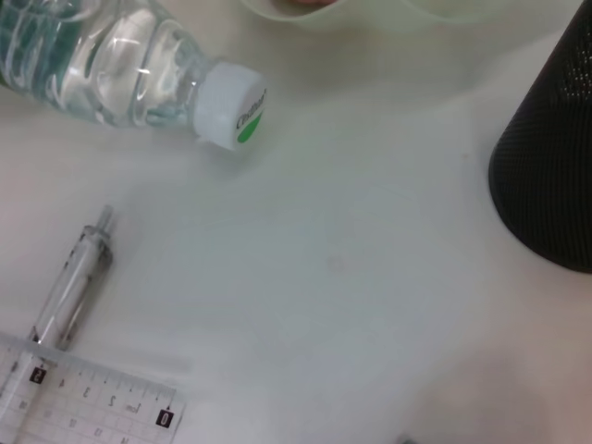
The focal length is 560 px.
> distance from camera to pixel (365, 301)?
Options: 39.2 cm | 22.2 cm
22.2 cm
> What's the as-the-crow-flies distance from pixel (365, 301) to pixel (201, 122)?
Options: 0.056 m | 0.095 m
0.095 m
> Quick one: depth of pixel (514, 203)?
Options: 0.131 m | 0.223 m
0.223 m
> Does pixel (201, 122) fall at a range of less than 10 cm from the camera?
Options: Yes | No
No
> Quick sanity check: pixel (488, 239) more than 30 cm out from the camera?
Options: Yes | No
No
